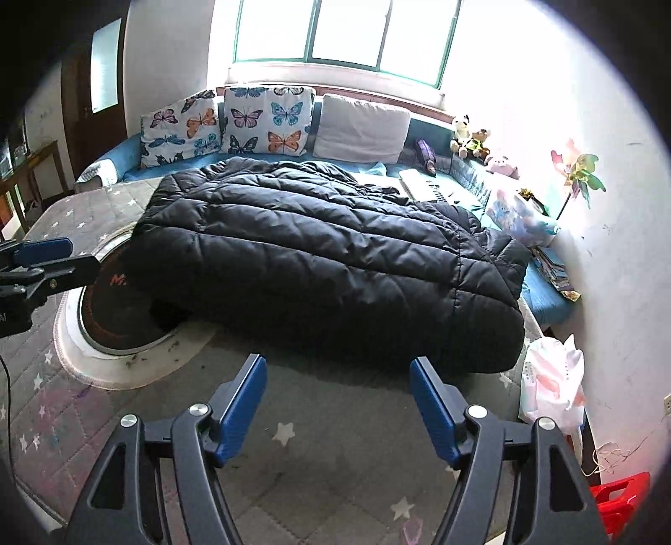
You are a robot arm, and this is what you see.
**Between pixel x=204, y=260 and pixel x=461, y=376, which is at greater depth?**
pixel x=461, y=376

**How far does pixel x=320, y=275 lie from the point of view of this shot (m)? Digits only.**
0.200

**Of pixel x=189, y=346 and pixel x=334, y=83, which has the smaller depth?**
pixel x=189, y=346

